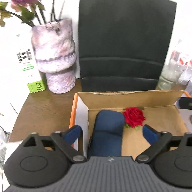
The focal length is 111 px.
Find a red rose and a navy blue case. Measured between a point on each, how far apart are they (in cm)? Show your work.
Red rose: pixel (134, 118), depth ≈ 27.1 cm
Navy blue case: pixel (108, 125), depth ≈ 24.7 cm
Offset in the image plane ≈ 6.3 cm
Depth offset = 27.1 − 24.7 = 2.4 cm
Total distance = √(offset in the image plane² + depth offset²) = √(6.3² + 2.4²) = 6.7 cm
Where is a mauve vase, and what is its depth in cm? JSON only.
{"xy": [56, 56], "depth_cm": 25.2}
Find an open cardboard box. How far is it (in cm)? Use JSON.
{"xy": [127, 96], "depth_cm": 28.4}
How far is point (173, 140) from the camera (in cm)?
7.9
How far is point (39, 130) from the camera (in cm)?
24.7
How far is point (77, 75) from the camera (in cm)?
40.6
